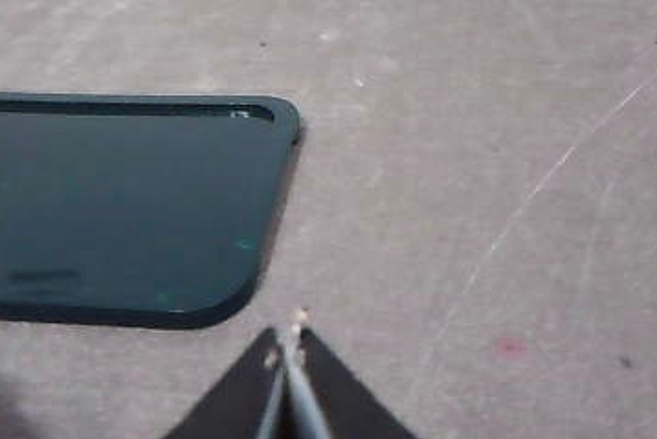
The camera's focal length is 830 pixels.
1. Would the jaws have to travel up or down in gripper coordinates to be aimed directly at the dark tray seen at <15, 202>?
Down
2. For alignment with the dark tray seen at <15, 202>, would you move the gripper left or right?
Left
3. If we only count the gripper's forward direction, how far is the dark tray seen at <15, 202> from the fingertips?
23.6cm
